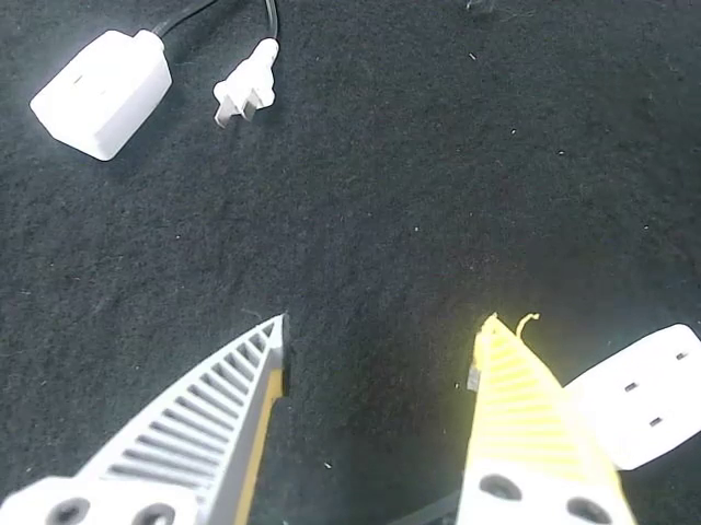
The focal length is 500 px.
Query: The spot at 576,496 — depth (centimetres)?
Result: 7.4 centimetres
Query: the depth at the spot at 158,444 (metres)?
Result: 0.085 metres
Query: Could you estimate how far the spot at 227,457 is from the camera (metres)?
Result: 0.083 metres
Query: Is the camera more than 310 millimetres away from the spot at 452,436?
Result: nope
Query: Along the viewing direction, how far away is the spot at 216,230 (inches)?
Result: 7.6 inches
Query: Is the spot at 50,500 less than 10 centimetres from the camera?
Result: yep
